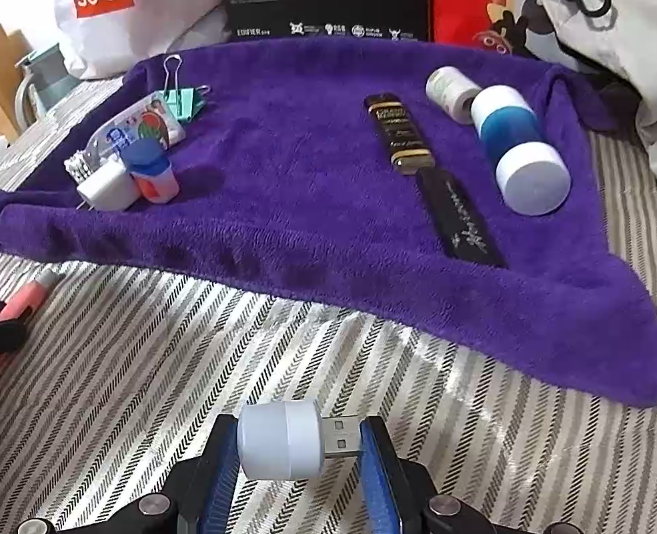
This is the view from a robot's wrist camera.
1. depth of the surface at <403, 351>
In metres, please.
around 0.155 metres
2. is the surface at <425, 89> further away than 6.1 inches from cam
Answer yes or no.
yes
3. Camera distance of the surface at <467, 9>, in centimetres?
around 26.4 centimetres
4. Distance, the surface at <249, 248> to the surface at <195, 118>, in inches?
around 7.3 inches
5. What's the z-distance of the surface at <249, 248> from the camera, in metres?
around 0.153 metres
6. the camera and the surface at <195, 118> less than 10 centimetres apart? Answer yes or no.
no
